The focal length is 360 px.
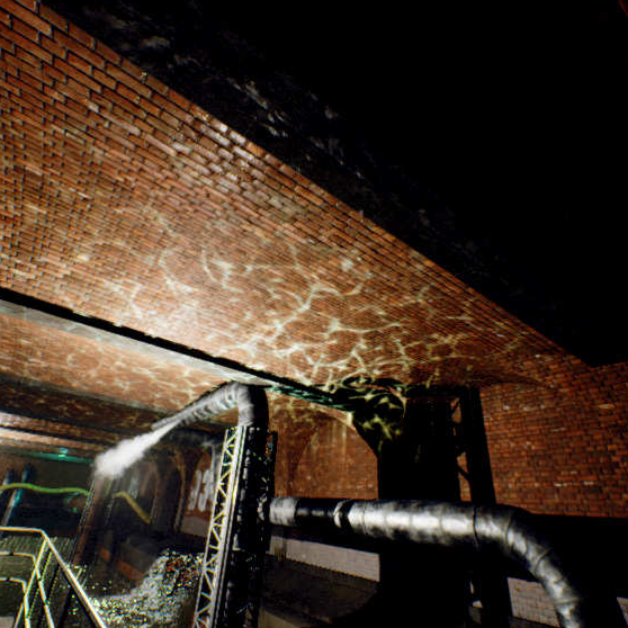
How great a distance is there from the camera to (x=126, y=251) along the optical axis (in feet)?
15.1

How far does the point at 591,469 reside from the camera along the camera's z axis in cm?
607

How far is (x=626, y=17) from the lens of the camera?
229 centimetres

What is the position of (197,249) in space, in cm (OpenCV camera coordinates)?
(-147, -81, 451)

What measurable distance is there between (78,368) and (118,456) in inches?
560

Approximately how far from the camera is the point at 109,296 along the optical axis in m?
5.29

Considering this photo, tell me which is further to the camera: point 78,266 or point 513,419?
point 513,419

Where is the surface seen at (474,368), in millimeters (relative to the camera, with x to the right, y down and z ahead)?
(3159, 1086, 7193)

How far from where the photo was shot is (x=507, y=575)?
21.1 feet

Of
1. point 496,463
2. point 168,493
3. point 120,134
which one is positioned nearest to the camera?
point 120,134

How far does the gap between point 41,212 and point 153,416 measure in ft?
35.7

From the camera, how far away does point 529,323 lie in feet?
15.2

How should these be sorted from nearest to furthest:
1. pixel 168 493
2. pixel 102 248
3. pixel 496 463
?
1. pixel 102 248
2. pixel 496 463
3. pixel 168 493

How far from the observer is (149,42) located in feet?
6.99

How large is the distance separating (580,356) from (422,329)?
2.20 metres

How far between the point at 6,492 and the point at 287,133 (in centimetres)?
3849

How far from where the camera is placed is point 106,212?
403 centimetres

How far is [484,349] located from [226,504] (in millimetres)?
5179

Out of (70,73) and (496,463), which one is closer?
(70,73)

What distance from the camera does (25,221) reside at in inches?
165

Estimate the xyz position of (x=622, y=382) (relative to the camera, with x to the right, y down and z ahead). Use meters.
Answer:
(4.61, 1.02, 5.51)

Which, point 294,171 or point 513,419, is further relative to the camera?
point 513,419

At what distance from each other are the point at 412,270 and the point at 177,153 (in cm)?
272
